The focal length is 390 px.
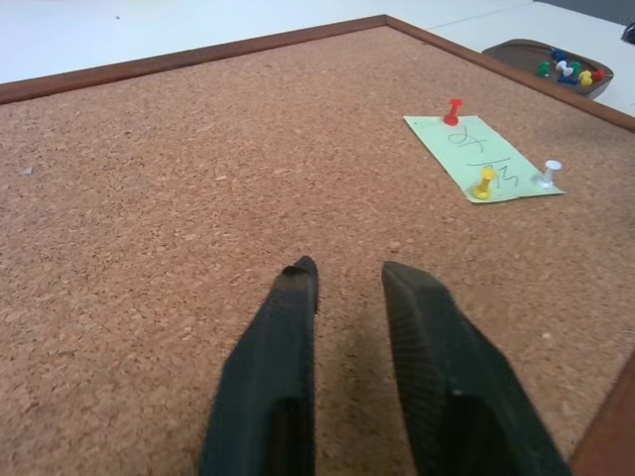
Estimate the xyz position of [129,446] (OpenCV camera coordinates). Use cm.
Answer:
(-4.4, 4.9, 9.0)

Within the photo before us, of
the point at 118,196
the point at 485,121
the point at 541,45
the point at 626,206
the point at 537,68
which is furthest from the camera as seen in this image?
the point at 541,45

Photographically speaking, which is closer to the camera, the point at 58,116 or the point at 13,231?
the point at 13,231

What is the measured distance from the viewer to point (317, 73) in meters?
0.24

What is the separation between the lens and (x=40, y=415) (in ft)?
0.30

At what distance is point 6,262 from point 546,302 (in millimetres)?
178

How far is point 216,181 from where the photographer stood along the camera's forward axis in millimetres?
160

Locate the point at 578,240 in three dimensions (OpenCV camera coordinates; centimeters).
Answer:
(10.6, 0.0, 15.7)

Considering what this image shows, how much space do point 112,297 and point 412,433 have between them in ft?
0.30

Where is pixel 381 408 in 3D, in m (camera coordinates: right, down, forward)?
(0.017, 0.044, 0.102)

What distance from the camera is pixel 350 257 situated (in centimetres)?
13.8

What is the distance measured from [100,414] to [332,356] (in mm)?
61

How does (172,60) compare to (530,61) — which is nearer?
(172,60)

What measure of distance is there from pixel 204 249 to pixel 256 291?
0.084 feet

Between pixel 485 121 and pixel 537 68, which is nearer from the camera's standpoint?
pixel 485 121

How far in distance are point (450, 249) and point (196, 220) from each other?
0.10 m

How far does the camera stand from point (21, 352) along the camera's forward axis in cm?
10.3

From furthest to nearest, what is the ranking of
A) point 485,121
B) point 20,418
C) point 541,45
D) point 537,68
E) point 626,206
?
1. point 541,45
2. point 537,68
3. point 485,121
4. point 626,206
5. point 20,418

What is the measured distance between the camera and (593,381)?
114mm

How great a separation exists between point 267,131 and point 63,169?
0.09 meters

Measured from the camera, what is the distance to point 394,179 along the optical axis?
174 mm

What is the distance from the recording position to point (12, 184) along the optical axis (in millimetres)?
147

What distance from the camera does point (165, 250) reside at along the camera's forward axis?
13.2cm
